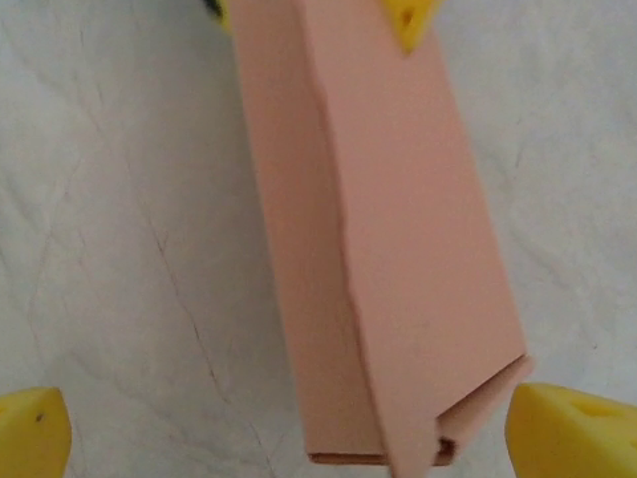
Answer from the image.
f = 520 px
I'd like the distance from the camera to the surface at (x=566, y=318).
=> 0.272 meters.
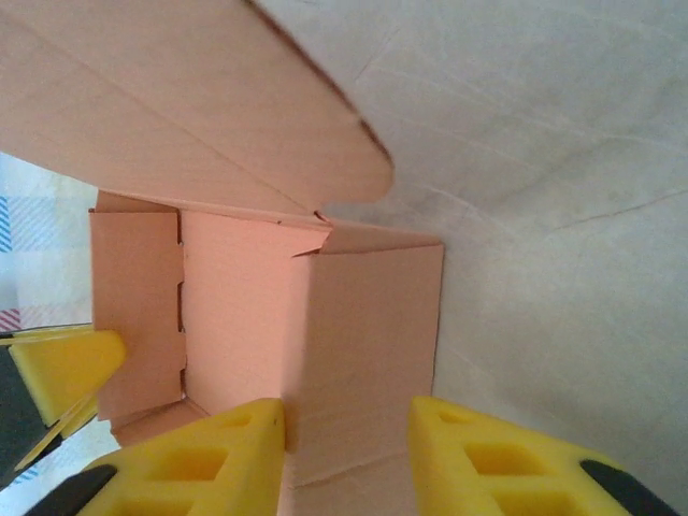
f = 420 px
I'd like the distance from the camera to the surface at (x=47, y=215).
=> 0.426 meters.
